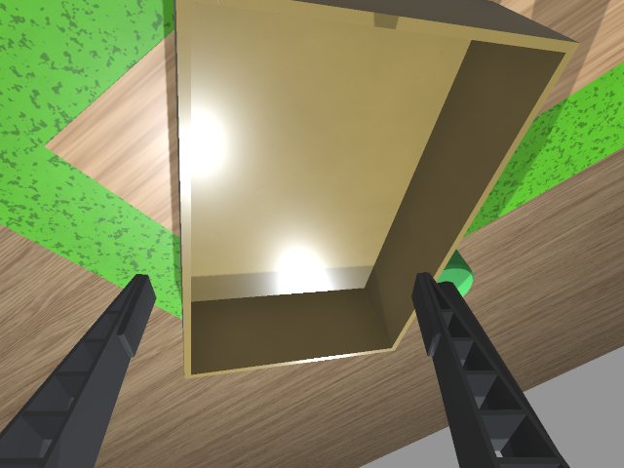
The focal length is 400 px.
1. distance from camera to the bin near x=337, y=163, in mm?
around 320mm
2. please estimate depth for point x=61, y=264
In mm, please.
around 1486mm
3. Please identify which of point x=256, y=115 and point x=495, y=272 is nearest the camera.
point x=256, y=115
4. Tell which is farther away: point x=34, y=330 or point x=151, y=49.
point x=34, y=330
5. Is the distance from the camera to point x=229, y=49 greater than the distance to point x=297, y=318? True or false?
false
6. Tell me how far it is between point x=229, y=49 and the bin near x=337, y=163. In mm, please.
around 120mm
